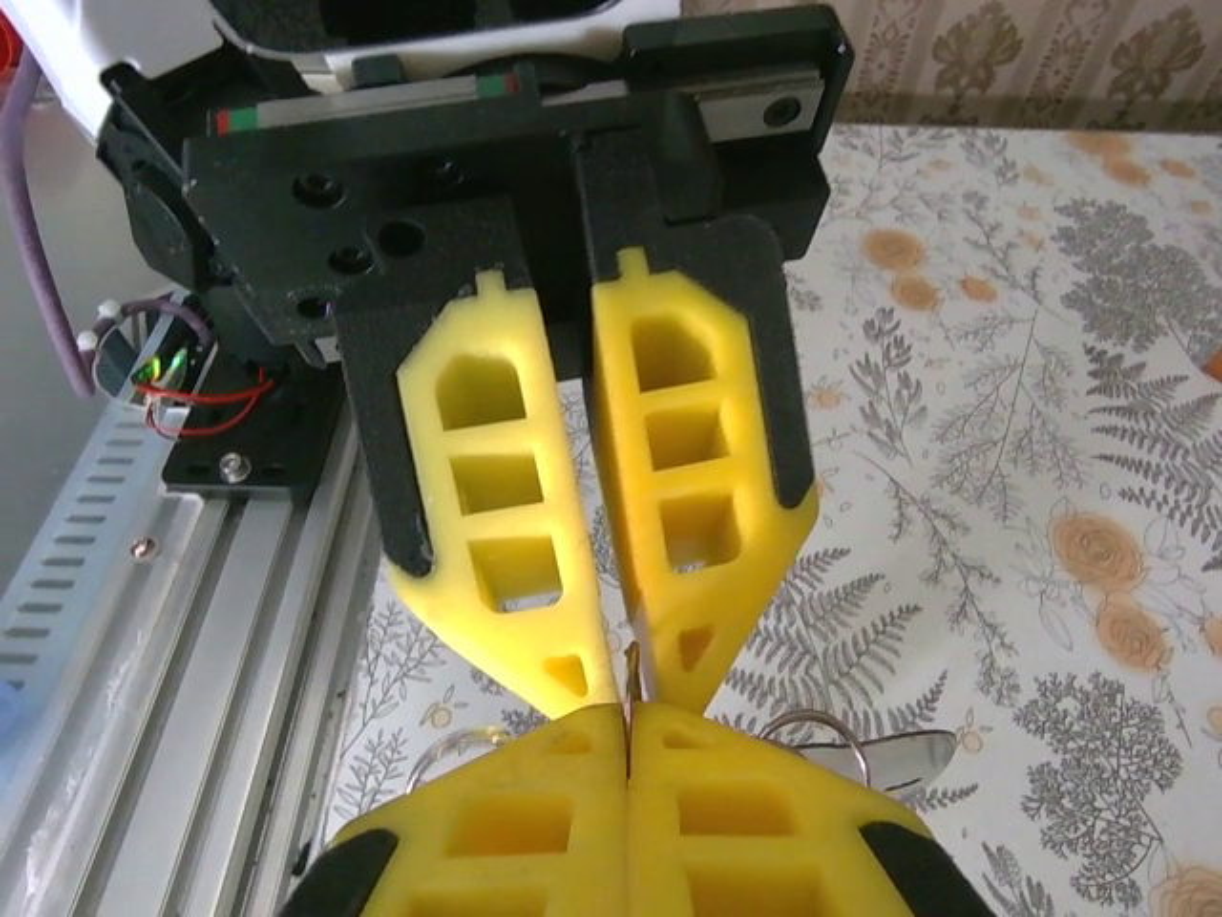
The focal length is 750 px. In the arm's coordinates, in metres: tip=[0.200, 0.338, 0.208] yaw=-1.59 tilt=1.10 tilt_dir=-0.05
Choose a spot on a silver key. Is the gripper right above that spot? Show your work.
Silver key: at (936, 755)
Spot straight below the gripper: below the image
Offset right in the image ≈ 0.122 m
Offset up in the image ≈ 0.048 m
Image right, in the arm's axes = (cos(yaw), sin(yaw)) = (cos(-1.59), sin(-1.59)) = (-0.019, -1.000)
Image up, in the arm's axes = (-sin(yaw), cos(yaw)) = (1.000, -0.019)
Move = offset right × image right + offset up × image up = 0.122 × (-0.019, -1.000) + 0.048 × (1.000, -0.019) = (0.046, -0.123) m
Goal = tip + move = (0.200, 0.338) + (0.046, -0.123) = (0.246, 0.215) m
Length of the move = √(0.046² + (-0.123)²) = 0.131 m
Lined up (within 0.02 m)? 0.131 ≥ 0.02, so no
